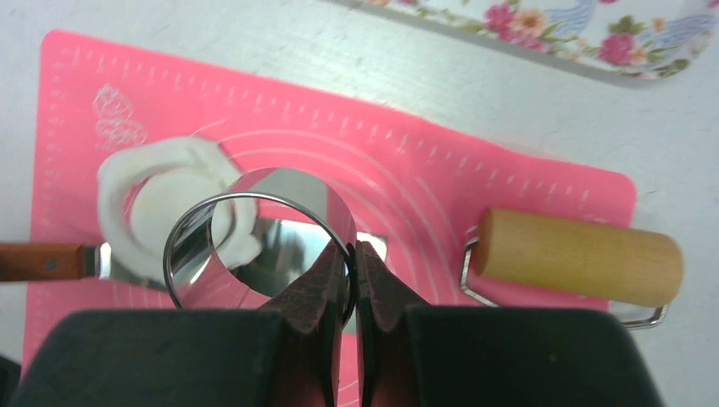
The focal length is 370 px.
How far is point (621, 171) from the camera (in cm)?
20.7
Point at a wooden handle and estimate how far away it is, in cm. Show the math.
Location: (607, 262)
Edge pixels: (572, 292), (585, 222)
Apparent span = sqrt((585 - 572)^2 + (292 - 222)^2) = 71 px
Actual span: about 3.6 cm
Depth = focal length * actual span / apparent span = 370 * 3.6 / 71 = 18.8 cm
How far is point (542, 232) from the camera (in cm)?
18.6
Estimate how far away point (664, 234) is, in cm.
19.0
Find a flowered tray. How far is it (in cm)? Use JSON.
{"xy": [640, 38], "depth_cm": 19.3}
